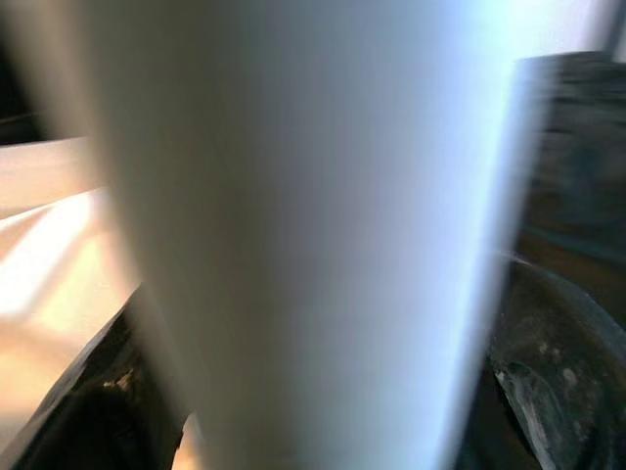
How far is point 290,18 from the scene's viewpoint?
4.5 cm

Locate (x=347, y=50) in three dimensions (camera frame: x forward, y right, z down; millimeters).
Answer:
(46, 4, -21)

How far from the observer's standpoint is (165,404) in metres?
0.068

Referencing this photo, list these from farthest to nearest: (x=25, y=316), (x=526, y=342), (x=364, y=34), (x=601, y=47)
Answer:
(x=601, y=47)
(x=25, y=316)
(x=526, y=342)
(x=364, y=34)

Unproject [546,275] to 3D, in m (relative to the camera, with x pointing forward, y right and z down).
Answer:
(0.065, 0.039, 0.007)

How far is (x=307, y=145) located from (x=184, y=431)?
0.060m

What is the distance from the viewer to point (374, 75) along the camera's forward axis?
4.8 centimetres

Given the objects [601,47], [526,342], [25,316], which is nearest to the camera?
[526,342]

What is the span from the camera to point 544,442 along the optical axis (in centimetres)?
6.5

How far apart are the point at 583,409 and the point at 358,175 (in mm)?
48

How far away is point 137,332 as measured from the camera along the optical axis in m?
0.063

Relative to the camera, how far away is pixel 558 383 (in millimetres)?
61

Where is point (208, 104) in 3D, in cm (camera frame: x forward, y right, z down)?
(4.9, -1.3, -1.6)

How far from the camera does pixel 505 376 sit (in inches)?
2.78

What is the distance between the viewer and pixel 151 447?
2.61 inches

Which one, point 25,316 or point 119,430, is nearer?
point 119,430

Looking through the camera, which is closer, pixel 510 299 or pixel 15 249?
pixel 510 299

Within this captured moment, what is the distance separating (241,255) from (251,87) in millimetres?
22

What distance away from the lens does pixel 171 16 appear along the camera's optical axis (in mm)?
50

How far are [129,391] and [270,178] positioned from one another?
0.040 m

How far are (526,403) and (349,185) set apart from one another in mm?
50
